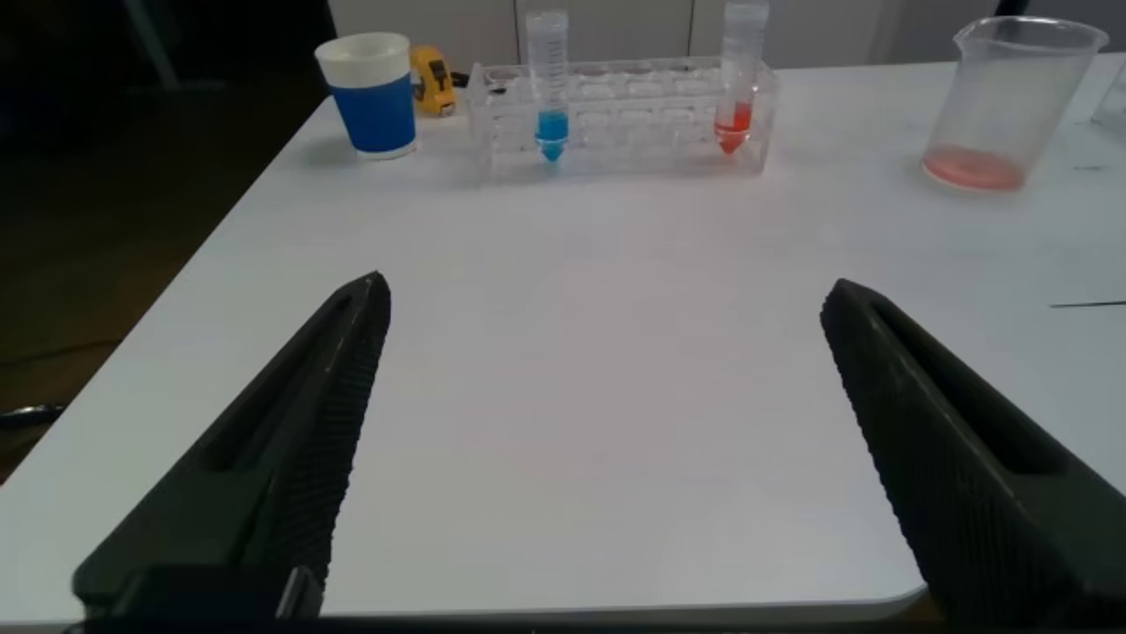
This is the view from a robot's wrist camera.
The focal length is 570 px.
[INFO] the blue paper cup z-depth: 45 centimeters
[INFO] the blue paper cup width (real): 6 centimeters
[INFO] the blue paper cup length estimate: 11 centimeters
